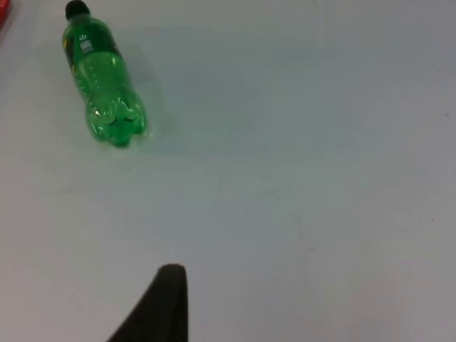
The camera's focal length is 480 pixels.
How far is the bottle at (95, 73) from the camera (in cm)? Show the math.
Physical size ≈ 5.8 cm
Endpoints: (75, 81), (124, 64)
Size in pixels = √((124 − 75)² + (81 − 64)²) = 52 px
Distance from the camera = focal length × physical size ÷ size in pixels = 480 × 5.8 ÷ 52 = 53.5 cm
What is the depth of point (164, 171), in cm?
50.7
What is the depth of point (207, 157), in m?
0.517
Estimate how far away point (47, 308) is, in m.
0.416
